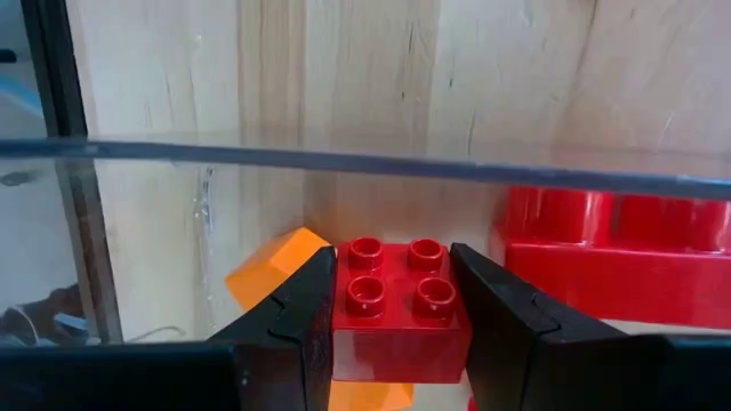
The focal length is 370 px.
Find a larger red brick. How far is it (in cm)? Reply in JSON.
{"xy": [618, 247], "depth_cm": 10.4}
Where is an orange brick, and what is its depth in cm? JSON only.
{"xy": [268, 268], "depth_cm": 12.6}
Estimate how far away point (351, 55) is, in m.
0.12
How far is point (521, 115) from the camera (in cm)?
12.0
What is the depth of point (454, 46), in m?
0.12
